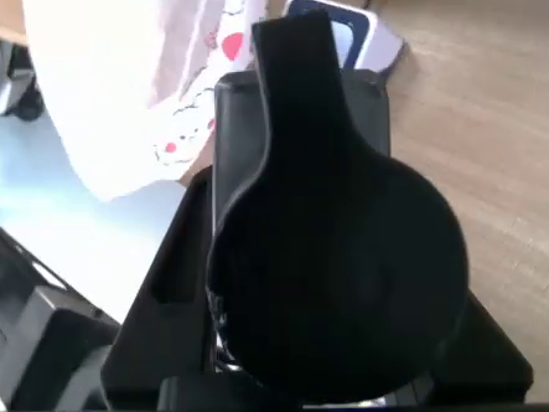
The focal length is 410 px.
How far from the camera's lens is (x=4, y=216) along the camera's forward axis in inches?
93.19

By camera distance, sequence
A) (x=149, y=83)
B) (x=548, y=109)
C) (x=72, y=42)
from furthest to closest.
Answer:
(x=149, y=83) > (x=72, y=42) > (x=548, y=109)

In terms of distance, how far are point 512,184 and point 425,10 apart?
171mm

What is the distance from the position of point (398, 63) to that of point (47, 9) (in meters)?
0.340

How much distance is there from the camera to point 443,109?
0.355 metres

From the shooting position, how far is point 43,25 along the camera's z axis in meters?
0.381

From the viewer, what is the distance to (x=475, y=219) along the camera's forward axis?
338 mm

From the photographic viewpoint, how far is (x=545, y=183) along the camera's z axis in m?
0.314

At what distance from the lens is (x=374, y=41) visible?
0.330 metres

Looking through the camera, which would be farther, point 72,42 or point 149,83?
point 149,83

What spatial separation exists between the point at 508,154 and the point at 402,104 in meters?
0.097

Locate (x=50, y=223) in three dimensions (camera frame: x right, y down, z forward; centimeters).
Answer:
(-120.1, 9.6, 207.9)

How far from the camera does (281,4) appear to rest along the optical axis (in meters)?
0.448

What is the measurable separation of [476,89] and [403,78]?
0.062m

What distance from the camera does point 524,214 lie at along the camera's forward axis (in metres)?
0.320

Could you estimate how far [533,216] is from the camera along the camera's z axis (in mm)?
317

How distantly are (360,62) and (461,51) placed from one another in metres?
0.091

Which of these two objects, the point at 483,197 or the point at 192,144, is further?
the point at 192,144

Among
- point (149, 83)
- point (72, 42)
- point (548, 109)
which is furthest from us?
point (149, 83)

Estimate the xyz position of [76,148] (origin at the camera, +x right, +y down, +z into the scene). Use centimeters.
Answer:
(-21.6, -6.3, 42.4)

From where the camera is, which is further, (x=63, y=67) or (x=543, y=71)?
(x=63, y=67)

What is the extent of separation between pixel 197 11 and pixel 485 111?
36.5cm

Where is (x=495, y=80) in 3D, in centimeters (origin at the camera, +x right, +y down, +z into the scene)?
(17.8, -10.2, 33.5)
